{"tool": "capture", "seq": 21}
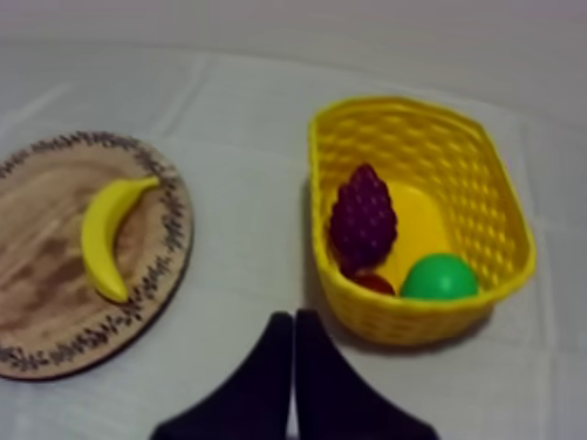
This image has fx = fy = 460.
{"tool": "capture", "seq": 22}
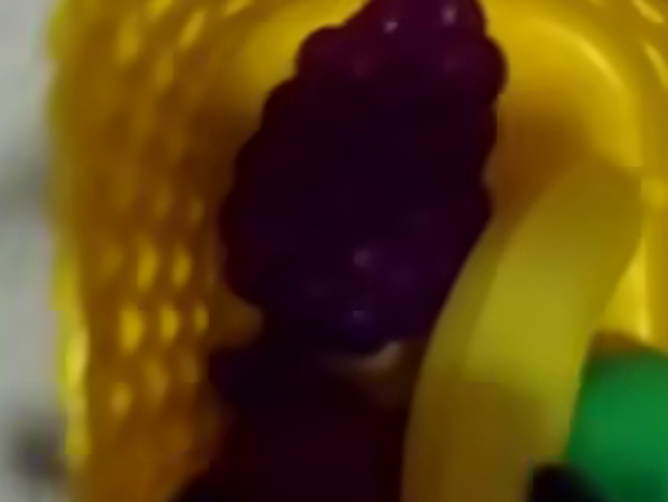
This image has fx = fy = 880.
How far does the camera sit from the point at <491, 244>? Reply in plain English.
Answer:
In camera coordinates, the point at <491, 244> has a depth of 20 cm.
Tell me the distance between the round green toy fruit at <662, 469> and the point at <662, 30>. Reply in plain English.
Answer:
The direct distance between the round green toy fruit at <662, 469> and the point at <662, 30> works out to 12 cm.
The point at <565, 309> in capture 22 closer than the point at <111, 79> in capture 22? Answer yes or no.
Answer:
No
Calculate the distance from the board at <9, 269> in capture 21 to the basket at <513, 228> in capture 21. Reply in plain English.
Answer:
The direct distance between the board at <9, 269> in capture 21 and the basket at <513, 228> in capture 21 works out to 47 cm.
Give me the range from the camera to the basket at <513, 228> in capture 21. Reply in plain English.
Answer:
The estimated depth of the basket at <513, 228> in capture 21 from the camera is 35 cm.
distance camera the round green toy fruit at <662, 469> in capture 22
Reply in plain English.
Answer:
The depth at the round green toy fruit at <662, 469> in capture 22 is 19 cm.
